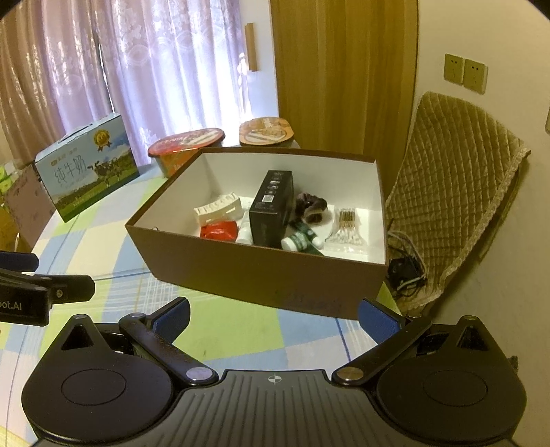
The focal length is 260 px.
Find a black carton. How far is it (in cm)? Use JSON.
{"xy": [273, 210], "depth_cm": 36.8}
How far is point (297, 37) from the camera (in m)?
0.547
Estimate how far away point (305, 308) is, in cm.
32.2
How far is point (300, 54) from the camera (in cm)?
58.3
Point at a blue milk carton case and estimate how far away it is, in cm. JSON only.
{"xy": [86, 169], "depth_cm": 52.8}
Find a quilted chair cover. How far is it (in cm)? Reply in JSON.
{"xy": [454, 193], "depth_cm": 58.4}
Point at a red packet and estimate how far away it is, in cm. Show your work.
Location: (220, 230)
Edge pixels: (200, 231), (238, 231)
Size in pixels = 238 − 200 = 38 px
Actual size ≈ 6.8 cm
Distance = focal length × actual size / size in pixels = 260 × 6.8 / 38 = 46.5 cm
